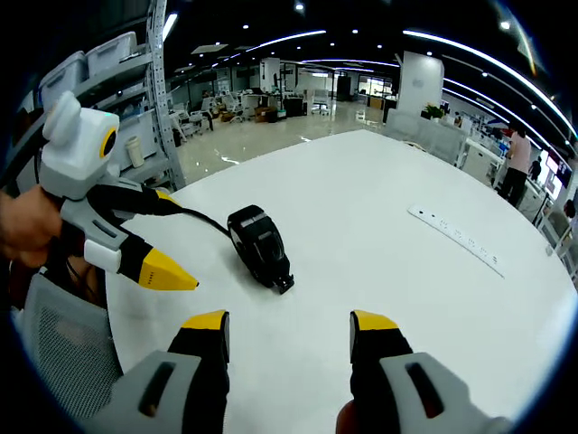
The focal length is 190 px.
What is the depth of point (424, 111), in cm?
331.4
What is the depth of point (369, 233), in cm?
31.5
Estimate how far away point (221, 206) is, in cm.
37.7
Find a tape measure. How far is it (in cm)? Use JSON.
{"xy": [260, 247], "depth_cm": 20.8}
